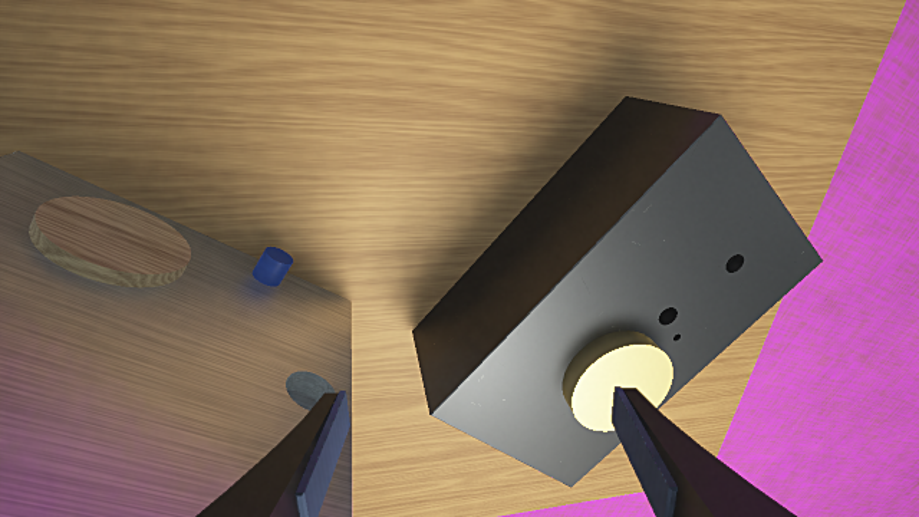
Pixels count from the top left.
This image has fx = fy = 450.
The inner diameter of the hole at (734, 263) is 1cm.
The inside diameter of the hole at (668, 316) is 1cm.
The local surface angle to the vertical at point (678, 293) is 90 degrees.
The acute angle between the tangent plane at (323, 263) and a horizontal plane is 0 degrees.
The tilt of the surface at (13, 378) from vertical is 0 degrees.
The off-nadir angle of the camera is 28 degrees.
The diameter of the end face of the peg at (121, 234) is 5cm.
